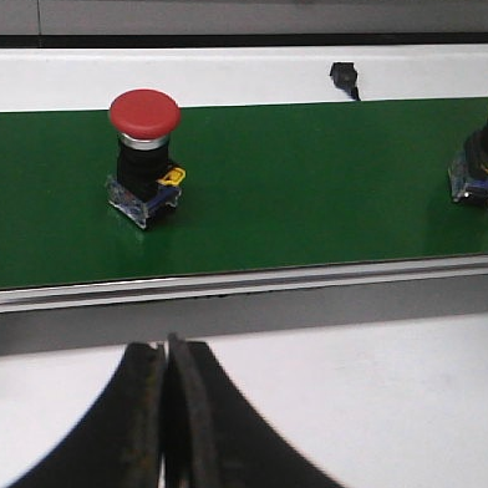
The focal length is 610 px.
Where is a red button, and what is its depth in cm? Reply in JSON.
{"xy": [142, 113], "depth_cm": 32.5}
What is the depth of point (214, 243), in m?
0.365
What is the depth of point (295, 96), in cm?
57.7
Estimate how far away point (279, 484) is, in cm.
7.1
